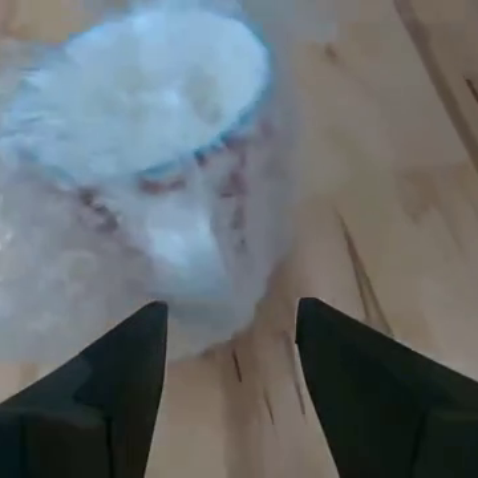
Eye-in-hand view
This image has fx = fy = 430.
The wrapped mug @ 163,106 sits 2.7 inches from the gripper's fingertips.
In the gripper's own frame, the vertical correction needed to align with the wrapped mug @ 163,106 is 1.9 inches up.
